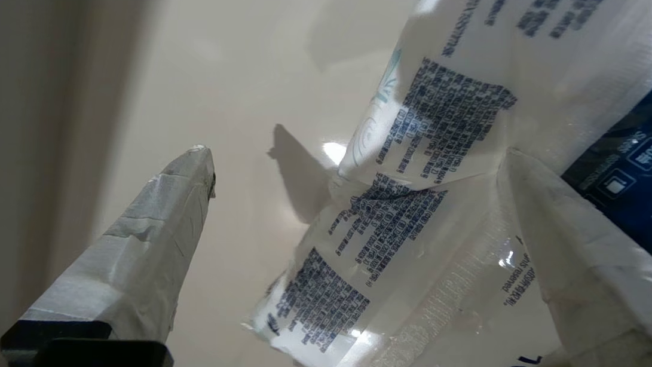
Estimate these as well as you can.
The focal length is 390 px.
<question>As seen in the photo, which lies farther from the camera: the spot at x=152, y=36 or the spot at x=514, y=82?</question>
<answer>the spot at x=152, y=36</answer>
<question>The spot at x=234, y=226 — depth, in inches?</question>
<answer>7.5 inches</answer>
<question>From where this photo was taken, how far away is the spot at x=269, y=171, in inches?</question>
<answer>6.6 inches</answer>
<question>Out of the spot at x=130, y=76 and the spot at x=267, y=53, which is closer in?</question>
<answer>the spot at x=267, y=53</answer>
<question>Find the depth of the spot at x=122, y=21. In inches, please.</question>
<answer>5.9 inches</answer>
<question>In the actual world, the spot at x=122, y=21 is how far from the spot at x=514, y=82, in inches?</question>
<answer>5.7 inches</answer>
